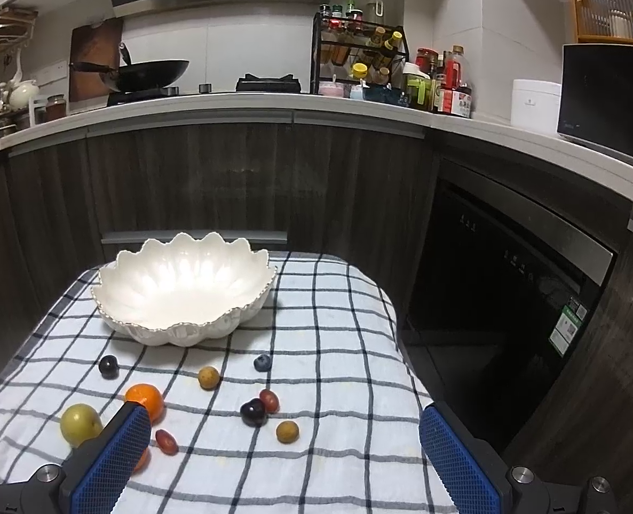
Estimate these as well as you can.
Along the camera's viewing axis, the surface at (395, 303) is 1071 millimetres out.
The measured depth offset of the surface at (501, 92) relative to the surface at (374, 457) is 538 millimetres.
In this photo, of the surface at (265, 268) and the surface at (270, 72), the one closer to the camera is the surface at (265, 268).
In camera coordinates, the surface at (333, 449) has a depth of 285 millimetres.
